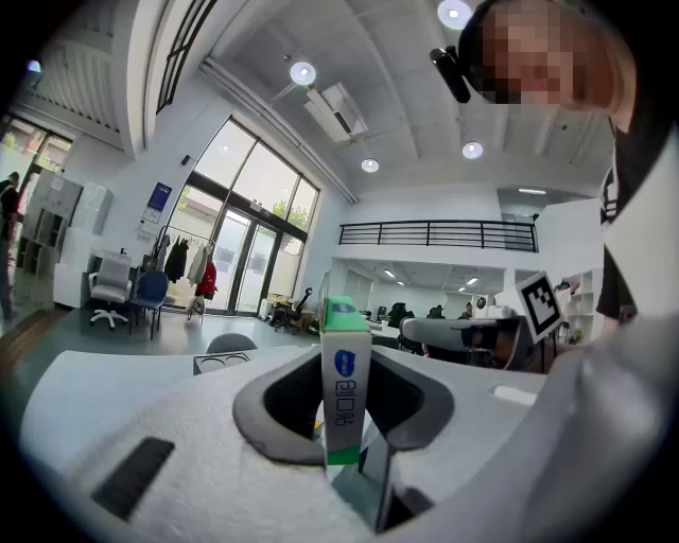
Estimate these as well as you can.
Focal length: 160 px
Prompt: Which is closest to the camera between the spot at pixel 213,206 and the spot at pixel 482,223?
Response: The spot at pixel 213,206.

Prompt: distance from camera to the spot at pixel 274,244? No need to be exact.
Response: Roughly 4.2 metres.

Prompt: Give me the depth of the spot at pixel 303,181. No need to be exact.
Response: Roughly 4.8 metres.

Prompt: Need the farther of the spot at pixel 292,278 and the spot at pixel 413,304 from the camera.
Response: The spot at pixel 413,304.

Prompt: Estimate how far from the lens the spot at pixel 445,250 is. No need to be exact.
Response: Roughly 4.0 metres.

